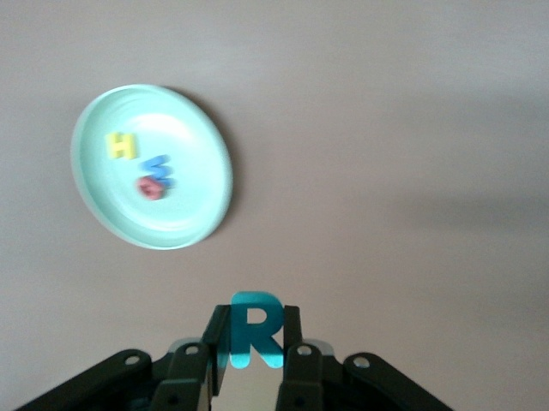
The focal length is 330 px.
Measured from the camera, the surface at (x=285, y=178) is 387 mm away.
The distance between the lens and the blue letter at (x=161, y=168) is 406 mm.
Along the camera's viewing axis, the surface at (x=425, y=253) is 385 mm out.
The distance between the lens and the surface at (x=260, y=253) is 428 mm.
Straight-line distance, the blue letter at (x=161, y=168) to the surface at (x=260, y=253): 162 mm.
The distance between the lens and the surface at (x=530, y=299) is 380 mm.
